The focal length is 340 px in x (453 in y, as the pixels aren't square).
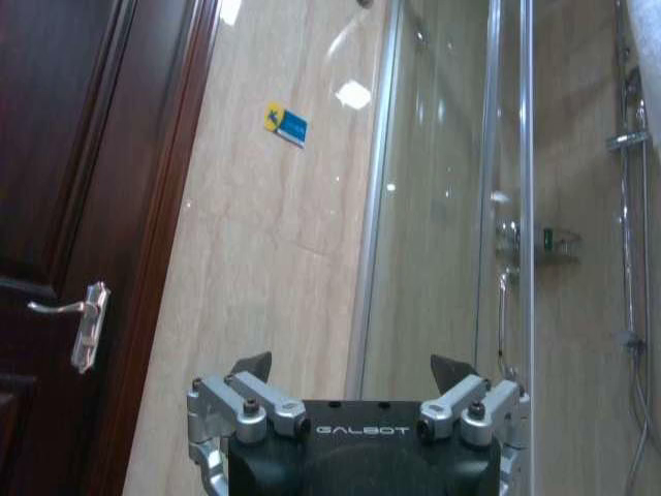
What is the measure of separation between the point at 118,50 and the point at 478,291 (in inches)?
37.45

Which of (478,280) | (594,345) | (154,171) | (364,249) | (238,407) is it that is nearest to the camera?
(238,407)

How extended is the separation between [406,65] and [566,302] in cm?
92.9

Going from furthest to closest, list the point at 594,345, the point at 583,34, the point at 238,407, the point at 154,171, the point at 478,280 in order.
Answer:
1. the point at 583,34
2. the point at 594,345
3. the point at 154,171
4. the point at 478,280
5. the point at 238,407

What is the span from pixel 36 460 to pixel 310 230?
2.291ft

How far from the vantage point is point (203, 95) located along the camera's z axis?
827 mm

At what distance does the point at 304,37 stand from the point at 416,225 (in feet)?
1.757

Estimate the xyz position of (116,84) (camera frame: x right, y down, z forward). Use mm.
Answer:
(-537, -300, 816)

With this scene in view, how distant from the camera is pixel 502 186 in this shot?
2.310ft

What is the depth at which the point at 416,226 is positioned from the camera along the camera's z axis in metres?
0.997

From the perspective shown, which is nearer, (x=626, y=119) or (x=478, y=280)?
(x=478, y=280)

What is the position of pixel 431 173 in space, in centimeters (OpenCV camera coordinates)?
(28.2, -16.4, 97.9)

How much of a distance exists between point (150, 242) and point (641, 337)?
4.817 ft

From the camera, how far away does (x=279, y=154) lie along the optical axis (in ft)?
2.997

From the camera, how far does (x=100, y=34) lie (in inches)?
31.95

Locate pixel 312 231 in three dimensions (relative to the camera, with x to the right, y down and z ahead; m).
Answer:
(-0.063, -0.034, 0.939)

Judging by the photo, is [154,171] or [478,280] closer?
[478,280]

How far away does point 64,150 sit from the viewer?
751 millimetres

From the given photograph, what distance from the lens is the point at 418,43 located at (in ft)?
3.731

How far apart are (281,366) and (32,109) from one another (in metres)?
0.707

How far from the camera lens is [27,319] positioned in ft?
2.257

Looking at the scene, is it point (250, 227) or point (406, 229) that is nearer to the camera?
point (250, 227)

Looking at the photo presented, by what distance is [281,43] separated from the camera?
951 mm
